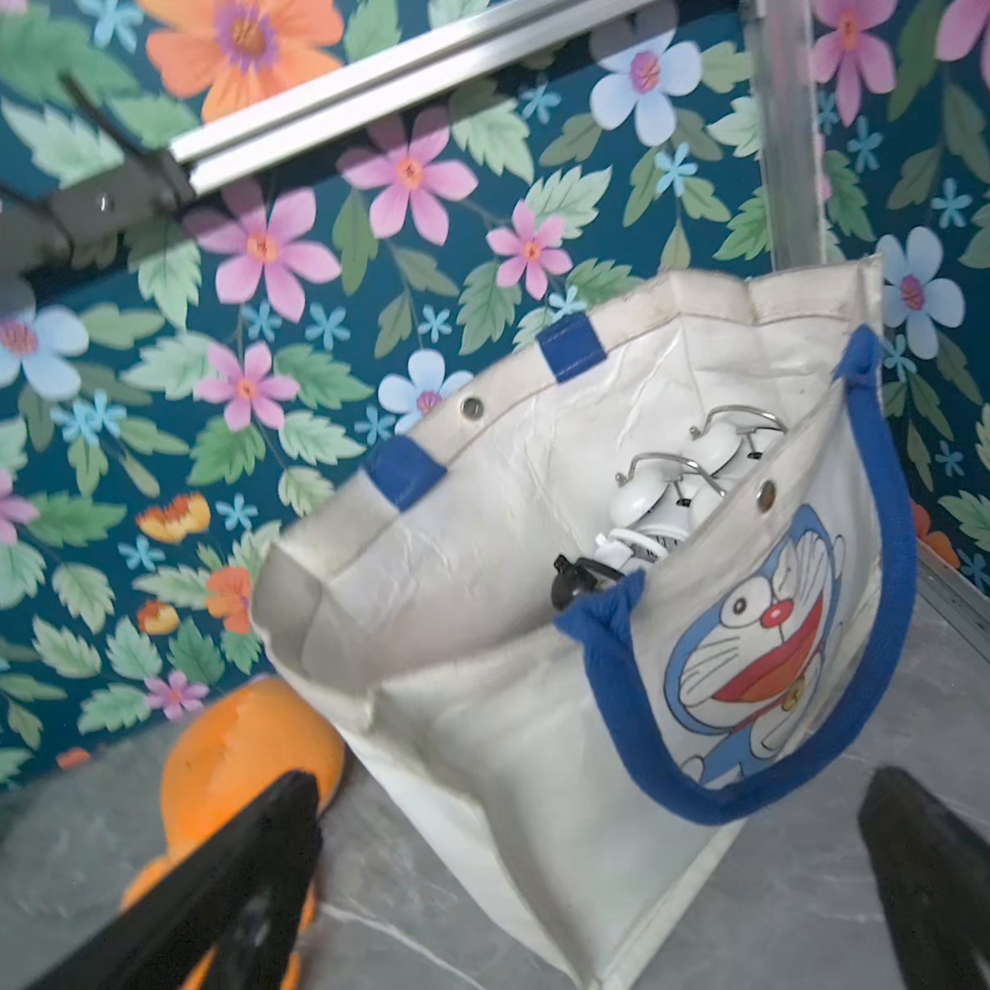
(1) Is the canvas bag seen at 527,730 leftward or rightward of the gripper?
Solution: Left
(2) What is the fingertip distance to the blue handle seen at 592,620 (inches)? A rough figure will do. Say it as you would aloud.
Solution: Three inches
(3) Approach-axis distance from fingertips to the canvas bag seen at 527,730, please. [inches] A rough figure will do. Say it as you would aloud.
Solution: Three inches
